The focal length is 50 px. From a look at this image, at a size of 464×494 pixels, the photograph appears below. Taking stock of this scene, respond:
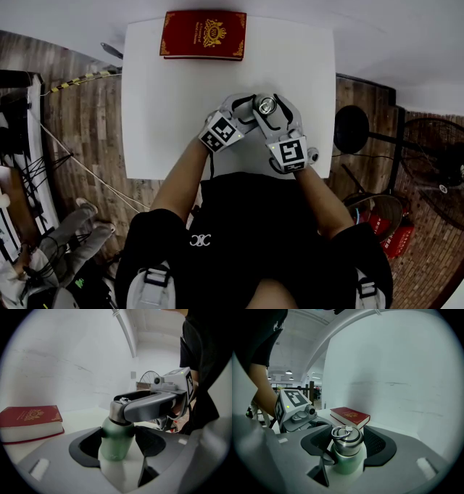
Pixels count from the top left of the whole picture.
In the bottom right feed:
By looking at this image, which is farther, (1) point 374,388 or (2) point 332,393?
(2) point 332,393

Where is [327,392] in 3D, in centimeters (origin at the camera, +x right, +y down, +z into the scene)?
(-31.5, -11.5, 78.5)

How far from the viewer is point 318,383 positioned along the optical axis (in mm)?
4304

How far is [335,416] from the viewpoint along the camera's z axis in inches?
15.49

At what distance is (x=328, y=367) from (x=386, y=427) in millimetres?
1005

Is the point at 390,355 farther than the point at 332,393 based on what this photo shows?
No

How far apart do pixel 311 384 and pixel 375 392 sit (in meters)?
2.044

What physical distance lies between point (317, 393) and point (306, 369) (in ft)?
7.220

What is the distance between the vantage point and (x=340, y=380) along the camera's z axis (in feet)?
1.912

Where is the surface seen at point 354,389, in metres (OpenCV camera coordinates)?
(0.056, -0.092, 0.467)

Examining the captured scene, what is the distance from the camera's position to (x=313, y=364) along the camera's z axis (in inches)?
76.83

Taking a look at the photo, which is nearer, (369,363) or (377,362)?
(377,362)

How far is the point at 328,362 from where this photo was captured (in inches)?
30.04

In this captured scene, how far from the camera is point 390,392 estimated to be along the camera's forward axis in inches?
11.43

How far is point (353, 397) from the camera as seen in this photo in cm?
47.7

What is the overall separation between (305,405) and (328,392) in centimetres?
69.0

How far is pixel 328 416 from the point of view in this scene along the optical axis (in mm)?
411
